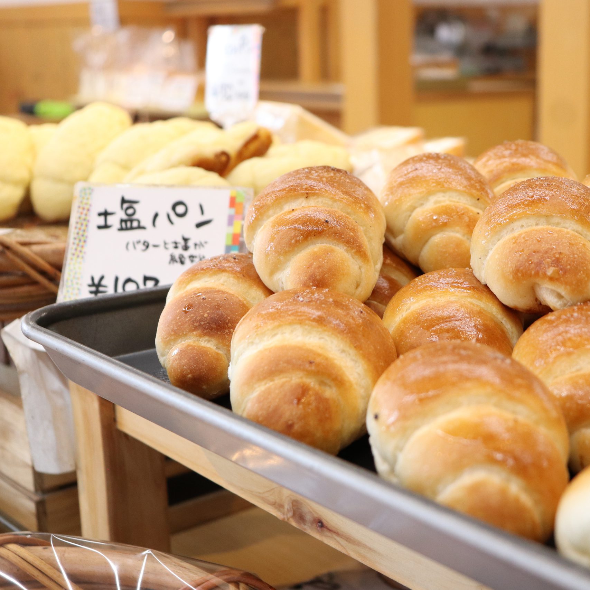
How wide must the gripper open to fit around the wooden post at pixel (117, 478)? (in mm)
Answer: 53 mm
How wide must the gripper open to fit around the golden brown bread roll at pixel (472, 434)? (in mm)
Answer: 85 mm
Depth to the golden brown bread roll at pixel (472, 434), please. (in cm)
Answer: 47.1 cm
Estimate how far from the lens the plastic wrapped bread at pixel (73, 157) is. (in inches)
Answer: 33.0 in
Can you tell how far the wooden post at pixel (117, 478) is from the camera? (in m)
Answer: 0.700 m
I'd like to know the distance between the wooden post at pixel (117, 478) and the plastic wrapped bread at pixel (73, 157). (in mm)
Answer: 254 mm
